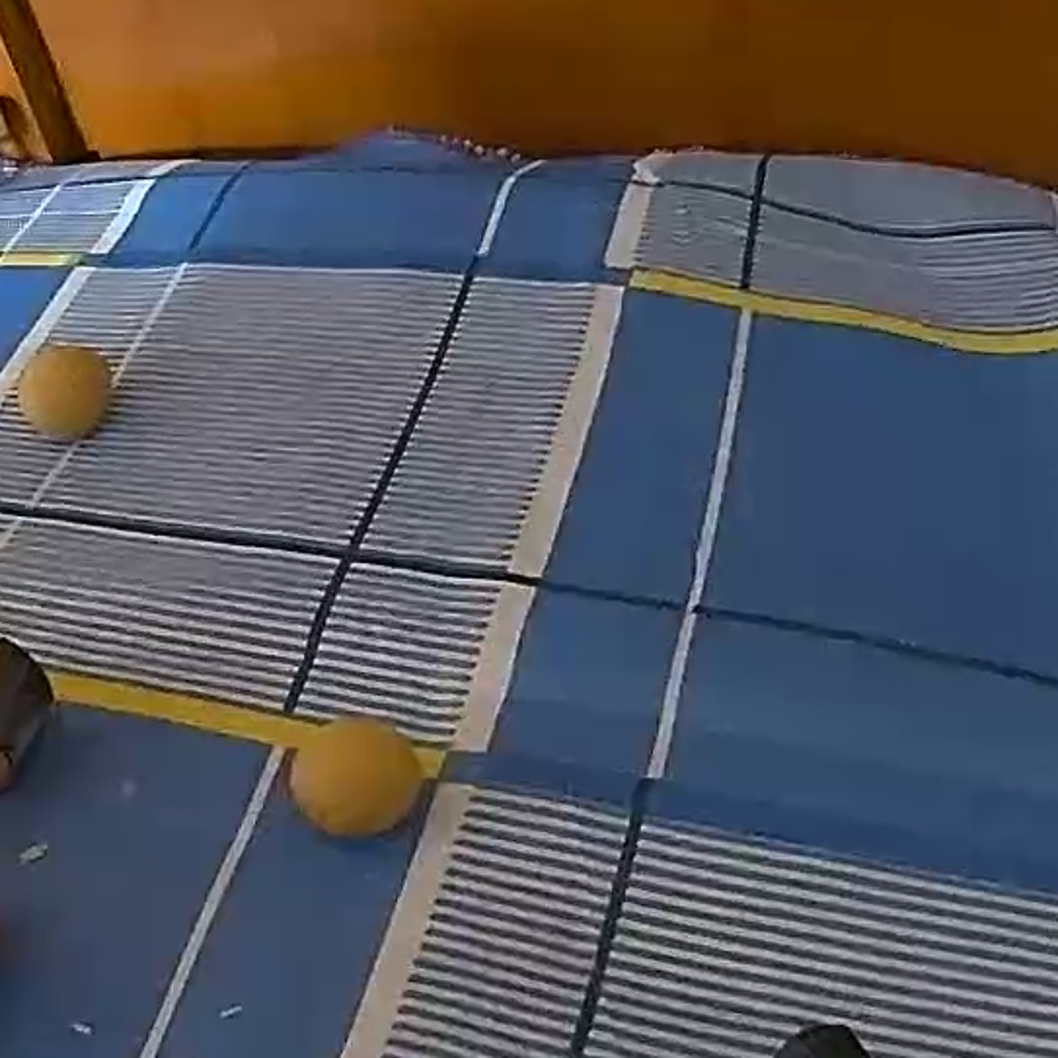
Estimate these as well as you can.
- how wide would u say the yellow fruit @ 353,782 is
Reply in plain English.
- That'd be about 2.4 cm.
